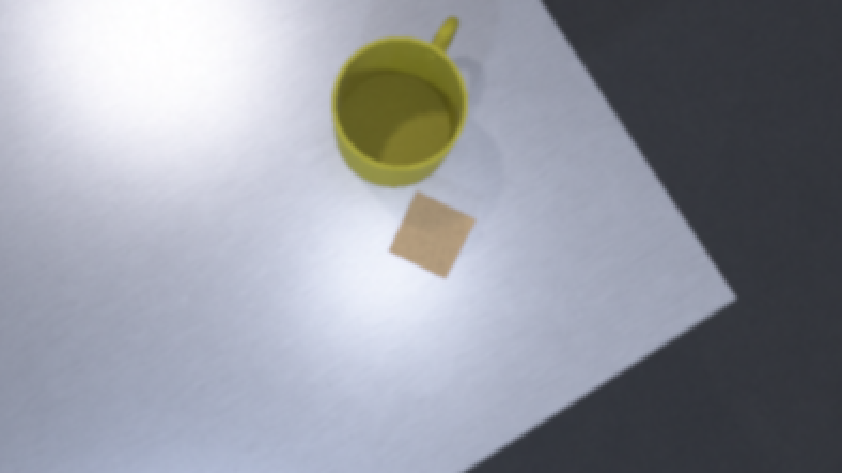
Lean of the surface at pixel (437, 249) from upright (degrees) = 65 deg
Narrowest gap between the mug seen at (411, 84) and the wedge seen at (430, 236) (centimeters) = 0.7 cm
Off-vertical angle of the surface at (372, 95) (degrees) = 89 deg
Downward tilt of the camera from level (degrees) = 84 deg
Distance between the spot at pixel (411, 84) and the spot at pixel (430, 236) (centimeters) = 11.7 cm
